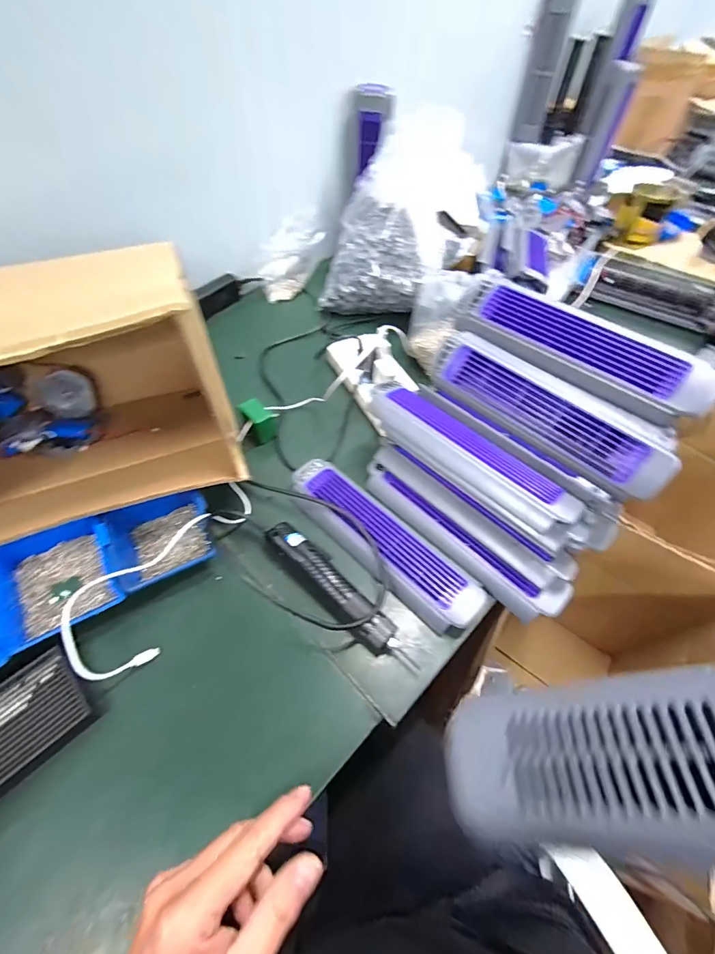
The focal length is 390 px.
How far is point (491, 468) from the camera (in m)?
0.478
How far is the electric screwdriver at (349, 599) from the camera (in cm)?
47.1
